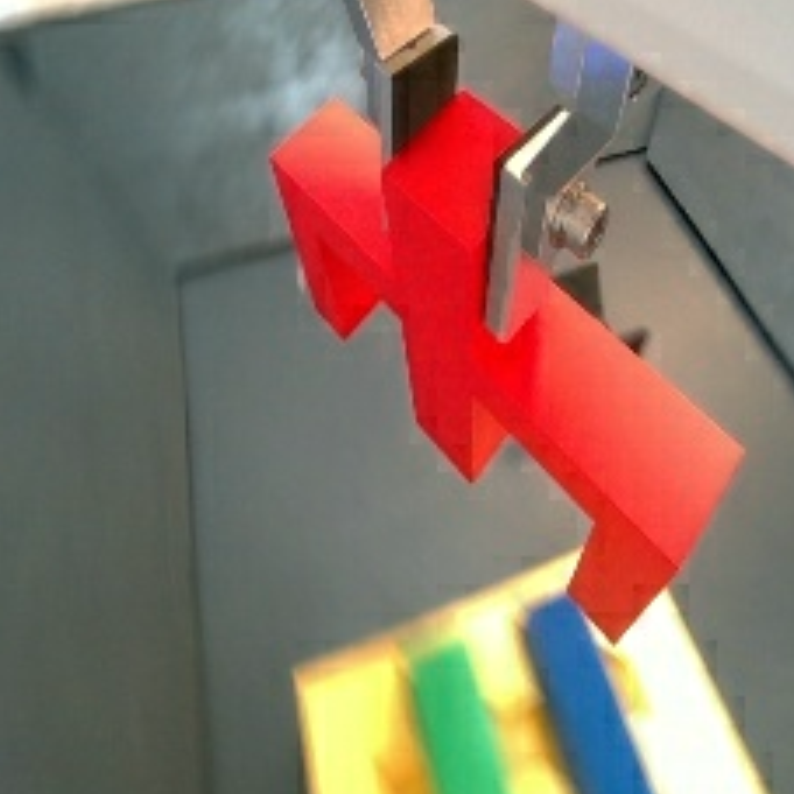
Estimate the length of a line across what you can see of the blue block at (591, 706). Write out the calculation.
Actual size ≈ 3.4 cm
Opposite edges: (553, 721), (612, 698)
Size in the image = √((612 - 553)² + (721 - 698)²) = 63 px
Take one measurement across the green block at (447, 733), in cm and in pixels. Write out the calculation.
Actual size ≈ 3.7 cm
Opposite edges: (421, 741), (488, 721)
Size in the image = √((488 - 421)² + (741 - 721)²) = 70 px
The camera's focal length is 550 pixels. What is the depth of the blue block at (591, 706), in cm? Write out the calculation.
Depth = focal length × actual size / size in the image = 550 × 3.4 / 63 = 29.7 cm
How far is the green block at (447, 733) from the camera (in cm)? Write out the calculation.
Depth = focal length × actual size / size in the image = 550 × 3.7 / 70 = 29.1 cm
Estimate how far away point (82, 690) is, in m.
0.311
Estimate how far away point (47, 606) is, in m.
0.318
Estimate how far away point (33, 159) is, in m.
0.478
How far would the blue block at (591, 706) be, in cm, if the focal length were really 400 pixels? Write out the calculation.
Depth = focal length × actual size / size in the image = 400 × 3.4 / 63 = 21.6 cm
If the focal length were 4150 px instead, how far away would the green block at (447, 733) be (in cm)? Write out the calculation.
Depth = focal length × actual size / size in the image = 4150 × 3.7 / 70 = 219.4 cm
